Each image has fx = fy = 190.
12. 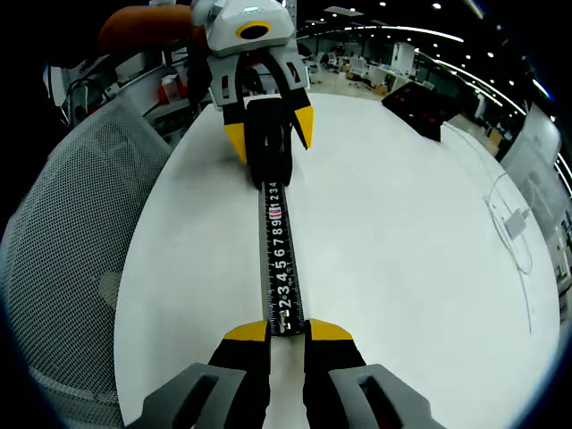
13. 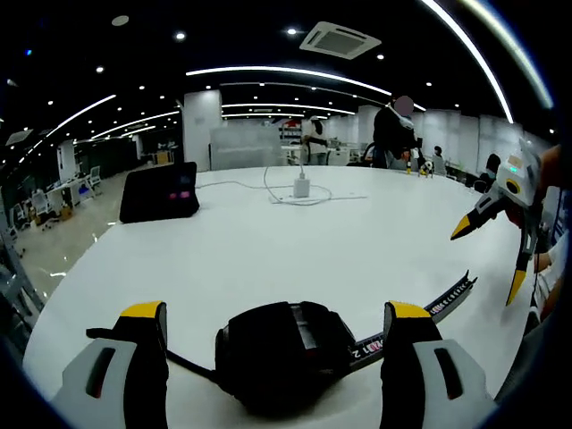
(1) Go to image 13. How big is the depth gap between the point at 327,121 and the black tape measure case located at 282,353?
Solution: It's 200.4 inches deeper.
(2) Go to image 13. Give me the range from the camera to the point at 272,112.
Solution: 189.5 inches from the camera.
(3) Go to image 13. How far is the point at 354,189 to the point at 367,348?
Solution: Around 23.3 inches.
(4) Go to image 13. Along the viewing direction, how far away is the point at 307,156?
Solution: Close to 112.7 inches.
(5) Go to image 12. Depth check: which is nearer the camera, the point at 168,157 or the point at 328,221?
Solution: The point at 328,221 is closer.
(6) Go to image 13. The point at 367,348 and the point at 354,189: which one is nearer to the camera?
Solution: The point at 367,348.
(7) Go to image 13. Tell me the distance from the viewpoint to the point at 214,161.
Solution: It's 42.1 inches away.
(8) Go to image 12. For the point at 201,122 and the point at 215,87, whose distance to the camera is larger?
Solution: The point at 201,122 is further away.
